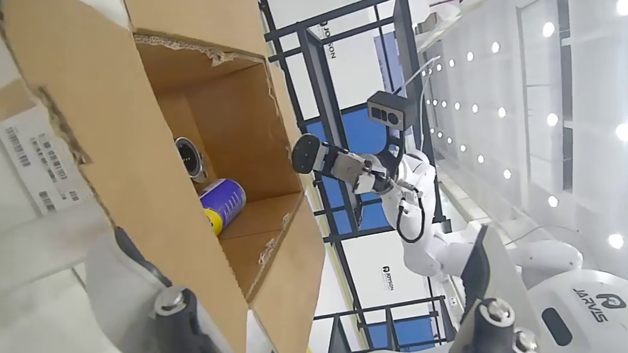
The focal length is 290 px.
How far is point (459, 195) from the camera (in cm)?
620.1
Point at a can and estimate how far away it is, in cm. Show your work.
Pixel: (224, 197)
Opposite edges: (206, 188), (234, 217)
Span in the image = sqrt((234 - 206)**2 + (217 - 188)**2) = 40 px
Actual span ~ 5.8 cm
Distance = focal length * actual span / span in the image = 290 * 5.8 / 40 = 42.0 cm
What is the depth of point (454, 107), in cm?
610.9
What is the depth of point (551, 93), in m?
4.277
